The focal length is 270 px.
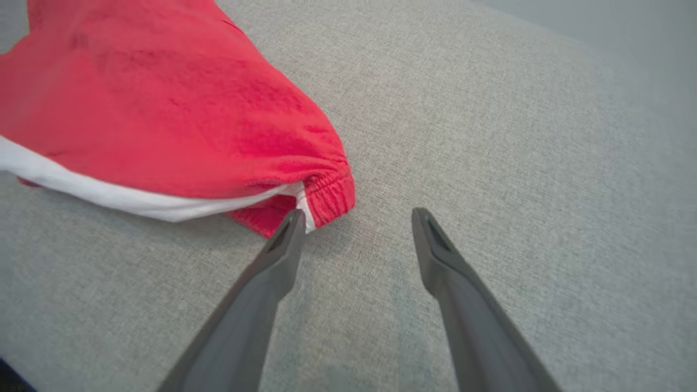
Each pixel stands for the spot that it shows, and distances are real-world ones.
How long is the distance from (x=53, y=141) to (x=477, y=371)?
0.199 metres

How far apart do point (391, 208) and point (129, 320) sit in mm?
145

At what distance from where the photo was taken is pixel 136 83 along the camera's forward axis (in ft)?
0.479

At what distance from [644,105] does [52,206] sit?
0.449 metres

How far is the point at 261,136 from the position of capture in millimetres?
131

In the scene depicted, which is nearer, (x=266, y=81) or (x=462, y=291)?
(x=462, y=291)

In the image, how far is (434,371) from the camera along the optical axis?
123 millimetres

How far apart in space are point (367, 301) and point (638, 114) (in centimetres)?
27.9

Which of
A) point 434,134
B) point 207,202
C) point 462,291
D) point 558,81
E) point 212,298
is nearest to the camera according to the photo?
point 462,291

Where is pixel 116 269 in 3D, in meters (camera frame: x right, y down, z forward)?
(-0.121, 0.039, 0.136)

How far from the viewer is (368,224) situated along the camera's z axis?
14.9 centimetres

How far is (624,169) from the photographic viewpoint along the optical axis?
7.26 inches

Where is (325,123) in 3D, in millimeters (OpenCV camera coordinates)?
(-11, -35, 131)

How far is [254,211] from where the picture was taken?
0.137m

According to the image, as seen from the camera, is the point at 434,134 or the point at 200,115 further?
the point at 434,134

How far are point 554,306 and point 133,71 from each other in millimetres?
263

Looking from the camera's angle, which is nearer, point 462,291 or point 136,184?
point 462,291

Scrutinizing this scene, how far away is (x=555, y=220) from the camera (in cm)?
15.9

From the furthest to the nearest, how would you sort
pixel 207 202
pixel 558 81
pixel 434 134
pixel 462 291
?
1. pixel 558 81
2. pixel 434 134
3. pixel 207 202
4. pixel 462 291

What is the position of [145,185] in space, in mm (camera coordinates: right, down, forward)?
(-86, -4, 112)

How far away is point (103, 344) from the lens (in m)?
0.125

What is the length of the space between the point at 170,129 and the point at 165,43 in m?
0.051

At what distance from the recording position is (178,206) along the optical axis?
0.110 m
